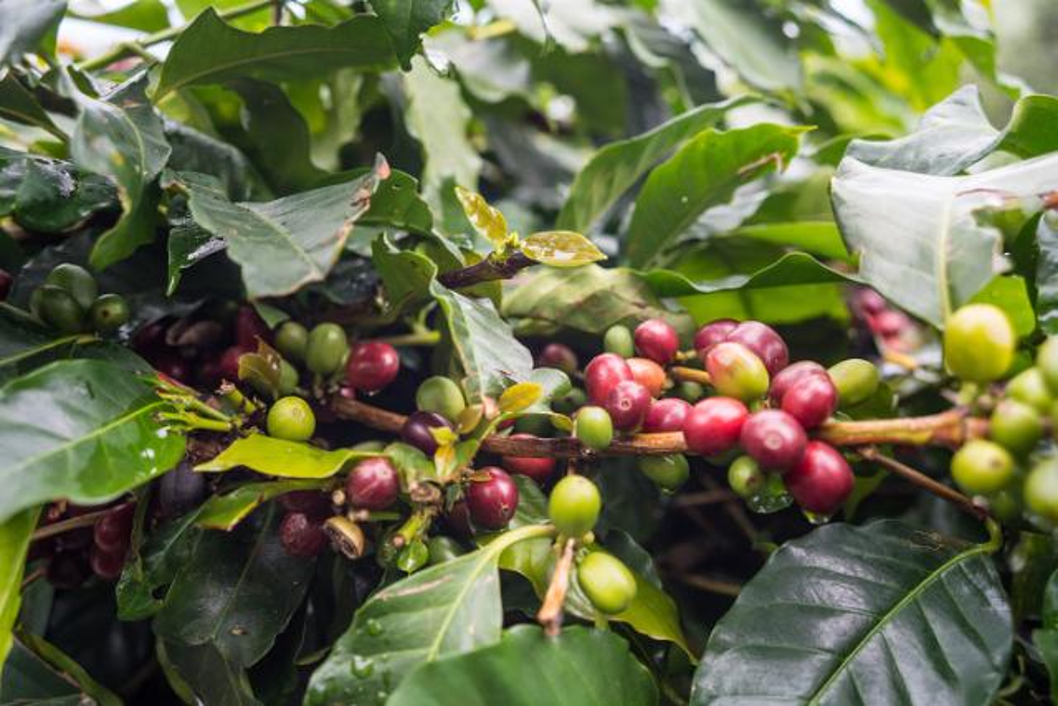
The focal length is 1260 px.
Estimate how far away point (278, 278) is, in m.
0.267
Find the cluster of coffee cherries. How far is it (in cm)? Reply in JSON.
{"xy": [76, 303], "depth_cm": 31.4}
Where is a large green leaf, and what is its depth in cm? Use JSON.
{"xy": [271, 52], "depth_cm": 35.5}
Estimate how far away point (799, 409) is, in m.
0.278
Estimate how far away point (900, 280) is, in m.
0.268
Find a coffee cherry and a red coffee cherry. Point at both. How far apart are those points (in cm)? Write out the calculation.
Coffee cherry: pixel (979, 343), depth ≈ 25.4 cm
Red coffee cherry: pixel (820, 478), depth ≈ 27.3 cm
Difference in the image plane ≈ 4.0 cm
Depth difference = 27.3 - 25.4 = 1.9 cm
Straight-line distance = √(difference in the image plane² + depth difference²) = √(4.0² + 1.9²) = 4.4 cm
